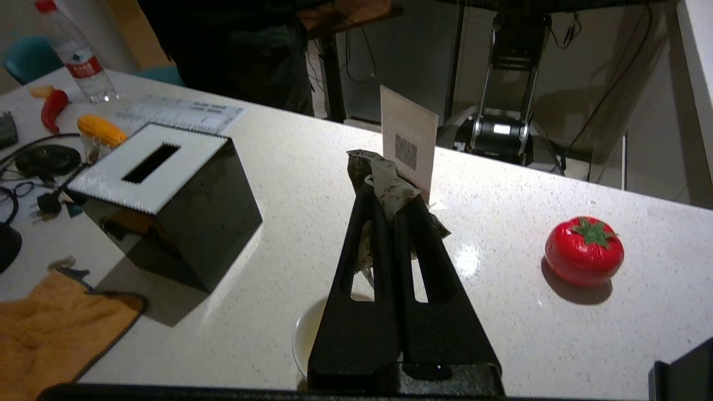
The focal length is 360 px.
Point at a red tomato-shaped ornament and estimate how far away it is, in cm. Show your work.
Position in the image: (582, 248)
Opposite edges: (566, 280), (602, 221)
Size in the image = sqrt((602 - 566)^2 + (280 - 221)^2) = 69 px
Physical size ≈ 7.8 cm
Depth = focal length * physical size / size in the image = 360 * 7.8 / 69 = 40.7 cm
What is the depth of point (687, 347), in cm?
36.8
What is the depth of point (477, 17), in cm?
148.0
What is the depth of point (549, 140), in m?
1.689
